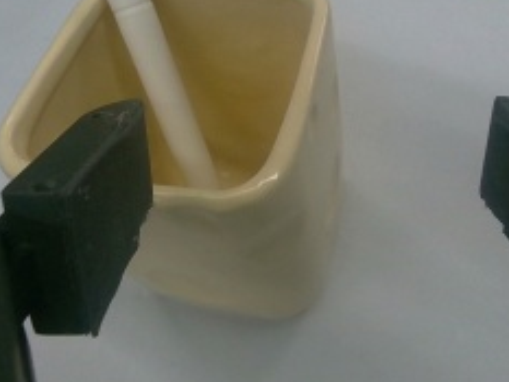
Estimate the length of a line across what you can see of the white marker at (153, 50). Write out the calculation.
True size: about 1.1 cm
Edge pixels: (134, 58), (167, 45)
Apparent size = sqrt((167 - 134)^2 + (58 - 45)^2) = 35 px
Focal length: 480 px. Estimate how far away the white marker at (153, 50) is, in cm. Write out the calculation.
Distance from the camera = focal length * true size / apparent size = 480 * 1.1 / 35 = 15.1 cm
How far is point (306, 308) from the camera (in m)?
0.19
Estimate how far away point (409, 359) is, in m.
0.18
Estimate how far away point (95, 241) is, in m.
0.07
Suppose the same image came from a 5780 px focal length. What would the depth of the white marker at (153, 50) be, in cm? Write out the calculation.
Distance from the camera = focal length * true size / apparent size = 5780 * 1.1 / 35 = 181.7 cm
